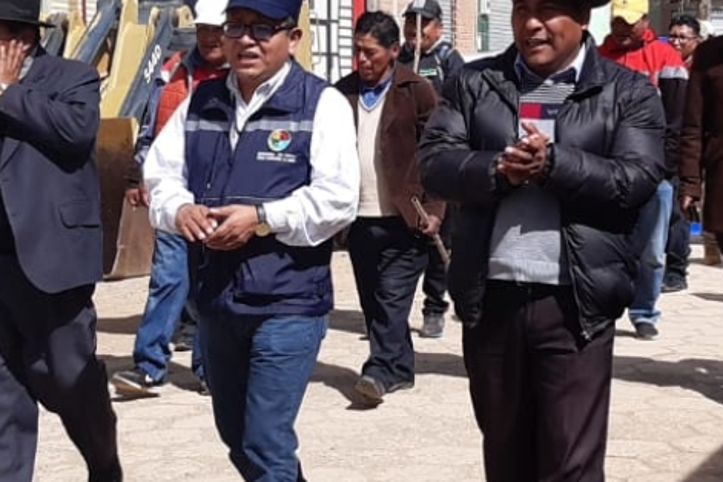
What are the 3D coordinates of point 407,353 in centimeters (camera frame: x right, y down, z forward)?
(21, 52, 761)

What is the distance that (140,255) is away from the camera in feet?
38.3

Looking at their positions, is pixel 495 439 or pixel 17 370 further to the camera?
pixel 17 370

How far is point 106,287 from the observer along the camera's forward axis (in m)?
11.6

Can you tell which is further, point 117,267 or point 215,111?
point 117,267

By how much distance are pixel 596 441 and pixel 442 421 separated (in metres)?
2.78

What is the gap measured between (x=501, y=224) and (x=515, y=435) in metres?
0.55

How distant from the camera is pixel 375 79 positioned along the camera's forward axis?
7.66 metres

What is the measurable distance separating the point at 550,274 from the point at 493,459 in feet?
1.78

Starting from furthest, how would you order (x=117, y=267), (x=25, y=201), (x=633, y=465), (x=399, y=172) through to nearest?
(x=117, y=267), (x=399, y=172), (x=633, y=465), (x=25, y=201)

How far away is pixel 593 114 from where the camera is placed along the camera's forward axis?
4.26 m

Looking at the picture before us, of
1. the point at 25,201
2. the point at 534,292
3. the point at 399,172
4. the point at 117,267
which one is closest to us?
the point at 534,292

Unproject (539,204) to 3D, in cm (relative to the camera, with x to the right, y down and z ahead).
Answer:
(46, -9, 426)

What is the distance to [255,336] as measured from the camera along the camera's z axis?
4480 millimetres

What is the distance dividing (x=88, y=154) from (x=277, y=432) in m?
1.29

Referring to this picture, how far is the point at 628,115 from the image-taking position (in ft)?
14.0

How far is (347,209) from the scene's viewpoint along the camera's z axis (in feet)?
14.7

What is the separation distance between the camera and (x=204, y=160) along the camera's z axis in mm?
4601

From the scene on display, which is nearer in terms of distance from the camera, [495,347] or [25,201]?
[495,347]

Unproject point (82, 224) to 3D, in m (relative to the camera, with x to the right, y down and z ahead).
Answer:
(-0.88, -0.05, 5.25)

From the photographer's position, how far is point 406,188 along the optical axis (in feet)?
24.4

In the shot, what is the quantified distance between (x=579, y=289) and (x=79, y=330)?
1.87 meters

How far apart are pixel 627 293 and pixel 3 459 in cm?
221
